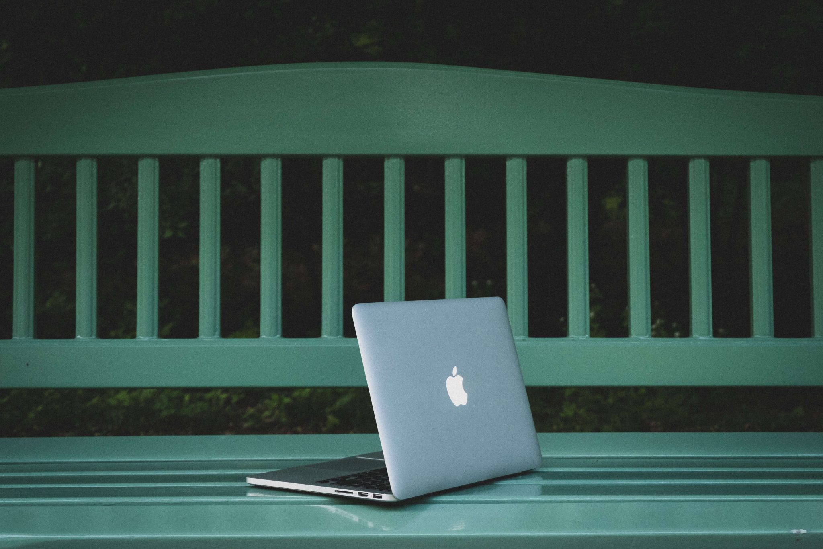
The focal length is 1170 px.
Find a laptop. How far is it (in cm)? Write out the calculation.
Position in the image: (431, 403)
Endpoints: (332, 494), (510, 327)
Apparent span = √((510 − 332)² + (494 − 327)²) = 244 px
True span ≈ 28.7 cm
Distance from the camera = focal length × true span / apparent span = 1170 × 28.7 / 244 = 137.6 cm
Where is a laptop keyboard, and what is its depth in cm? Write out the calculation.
Position in the image: (362, 481)
Endpoints: (315, 482), (387, 480)
Apparent span = √((387 − 315)² + (482 − 480)²) = 72 px
True span ≈ 8.3 cm
Distance from the camera = focal length × true span / apparent span = 1170 × 8.3 / 72 = 134.9 cm
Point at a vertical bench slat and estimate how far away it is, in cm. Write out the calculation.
Position in the image: (578, 244)
Endpoints: (576, 157), (579, 337)
Apparent span = √((579 − 576)² + (337 − 157)²) = 180 px
True span ≈ 26.2 cm
Distance from the camera = focal length × true span / apparent span = 1170 × 26.2 / 180 = 170.3 cm
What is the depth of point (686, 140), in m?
1.71
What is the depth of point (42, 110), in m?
1.70
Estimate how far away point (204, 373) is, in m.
1.68
